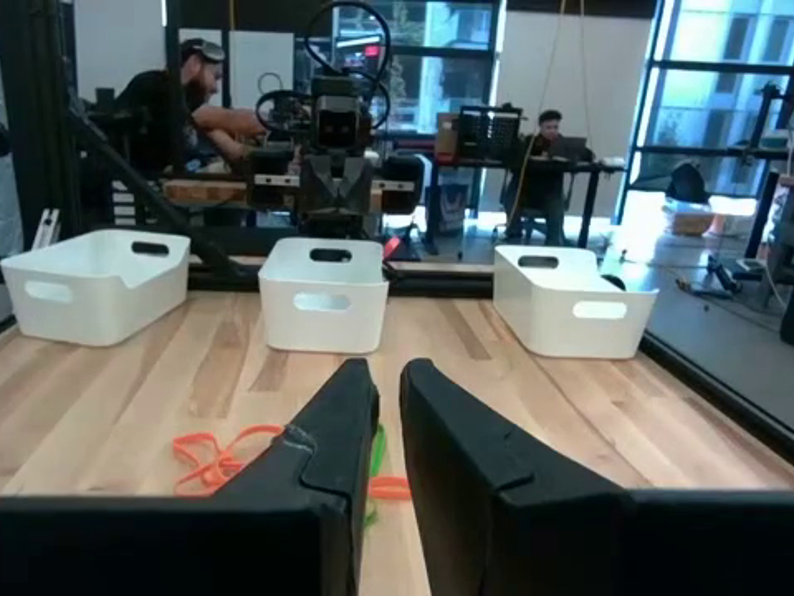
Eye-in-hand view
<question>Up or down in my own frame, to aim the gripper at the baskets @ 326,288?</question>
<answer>down</answer>
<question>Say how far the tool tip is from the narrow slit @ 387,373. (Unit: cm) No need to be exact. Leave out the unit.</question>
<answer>44</answer>
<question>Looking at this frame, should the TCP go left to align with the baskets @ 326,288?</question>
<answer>yes</answer>
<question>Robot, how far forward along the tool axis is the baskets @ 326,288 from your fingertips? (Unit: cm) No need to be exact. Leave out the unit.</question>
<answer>41</answer>
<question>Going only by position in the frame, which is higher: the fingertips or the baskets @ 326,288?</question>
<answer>the baskets @ 326,288</answer>
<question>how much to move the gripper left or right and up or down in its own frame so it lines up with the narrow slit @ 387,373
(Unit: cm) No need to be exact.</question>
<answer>right: 3, then down: 20</answer>
